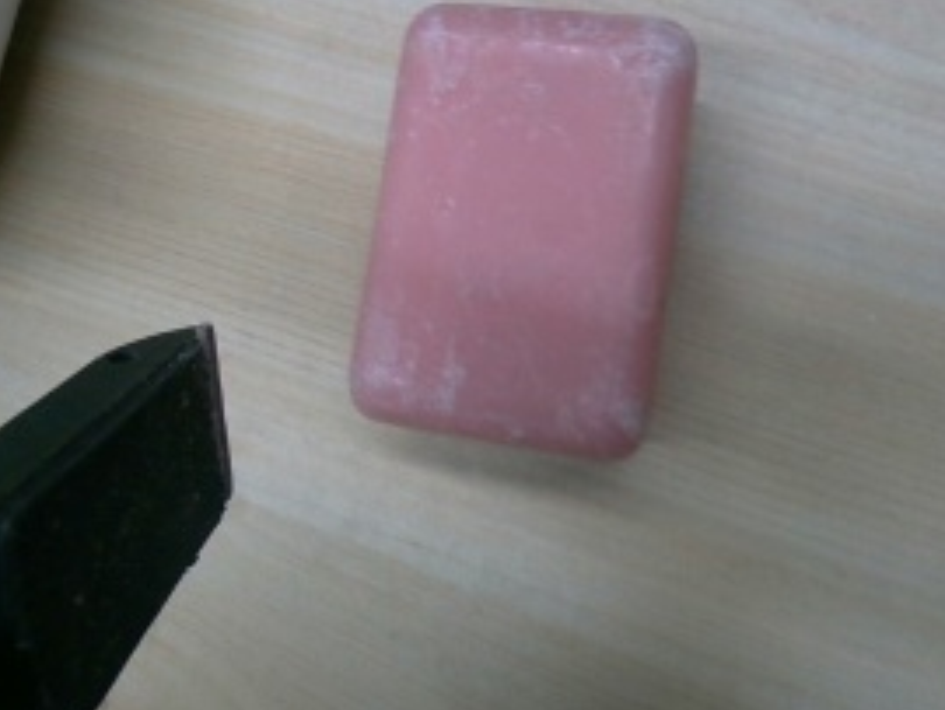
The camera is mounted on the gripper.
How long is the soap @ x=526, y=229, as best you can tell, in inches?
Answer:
3 inches
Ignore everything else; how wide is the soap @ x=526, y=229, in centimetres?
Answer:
5 centimetres
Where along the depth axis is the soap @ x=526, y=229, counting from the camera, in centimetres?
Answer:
13 centimetres
